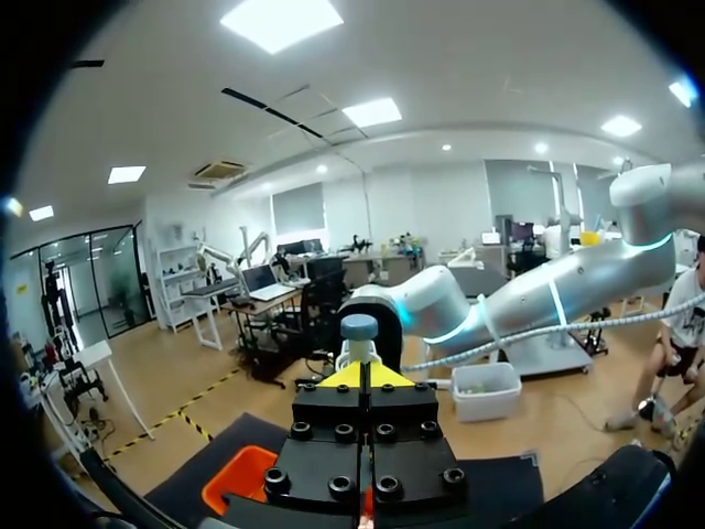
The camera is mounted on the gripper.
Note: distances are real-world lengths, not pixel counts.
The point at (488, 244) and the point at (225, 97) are 4.69 m apart.
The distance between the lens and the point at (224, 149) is 2.46 m.
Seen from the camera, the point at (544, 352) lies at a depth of 1.46 m.
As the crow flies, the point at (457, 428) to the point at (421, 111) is 3.19 m.
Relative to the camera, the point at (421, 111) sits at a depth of 2.32 m.
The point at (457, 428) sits 1.11 m from the camera.
